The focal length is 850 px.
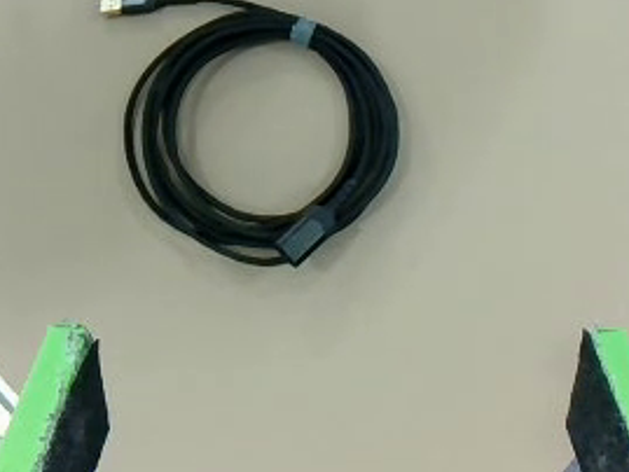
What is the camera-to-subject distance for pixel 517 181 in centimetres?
46.3

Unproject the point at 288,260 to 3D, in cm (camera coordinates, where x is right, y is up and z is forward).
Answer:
(-1.3, -1.2, 42.4)

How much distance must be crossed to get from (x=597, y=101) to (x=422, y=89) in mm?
104

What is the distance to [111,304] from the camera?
0.455 m

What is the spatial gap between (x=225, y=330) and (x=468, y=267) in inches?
5.31

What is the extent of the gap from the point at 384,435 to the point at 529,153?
175 mm

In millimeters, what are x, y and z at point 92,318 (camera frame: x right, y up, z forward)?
(-121, -47, 453)

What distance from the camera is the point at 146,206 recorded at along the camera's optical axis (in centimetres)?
46.5

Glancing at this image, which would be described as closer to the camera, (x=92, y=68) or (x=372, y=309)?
(x=372, y=309)

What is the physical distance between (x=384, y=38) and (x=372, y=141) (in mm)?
69

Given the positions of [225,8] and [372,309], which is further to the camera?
[225,8]

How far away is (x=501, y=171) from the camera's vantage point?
463 millimetres

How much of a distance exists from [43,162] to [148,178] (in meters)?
0.065

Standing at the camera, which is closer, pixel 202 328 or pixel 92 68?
pixel 202 328

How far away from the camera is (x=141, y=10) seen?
0.483m

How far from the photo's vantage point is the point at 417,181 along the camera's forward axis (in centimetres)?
46.4

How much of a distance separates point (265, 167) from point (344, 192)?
51 millimetres

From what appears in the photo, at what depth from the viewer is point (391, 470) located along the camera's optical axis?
1.424 feet

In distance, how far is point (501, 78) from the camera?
47.4 cm

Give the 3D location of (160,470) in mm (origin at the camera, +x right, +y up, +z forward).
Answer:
(-82, -127, 437)

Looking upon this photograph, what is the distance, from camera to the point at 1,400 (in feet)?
1.932
